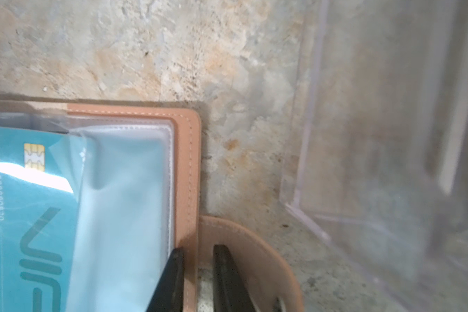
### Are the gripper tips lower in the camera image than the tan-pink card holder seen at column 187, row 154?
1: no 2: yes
2: yes

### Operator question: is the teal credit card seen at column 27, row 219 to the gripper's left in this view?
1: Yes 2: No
1: Yes

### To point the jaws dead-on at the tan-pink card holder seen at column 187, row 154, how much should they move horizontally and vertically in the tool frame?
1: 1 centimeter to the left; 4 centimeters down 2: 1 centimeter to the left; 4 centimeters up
2: 1 centimeter to the left; 4 centimeters up

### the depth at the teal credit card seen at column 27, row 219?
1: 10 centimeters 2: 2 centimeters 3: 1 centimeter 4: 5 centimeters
1: 10 centimeters

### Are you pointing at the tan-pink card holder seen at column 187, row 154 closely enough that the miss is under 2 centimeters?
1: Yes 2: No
2: No

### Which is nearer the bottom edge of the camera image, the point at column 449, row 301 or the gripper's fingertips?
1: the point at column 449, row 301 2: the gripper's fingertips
1: the point at column 449, row 301

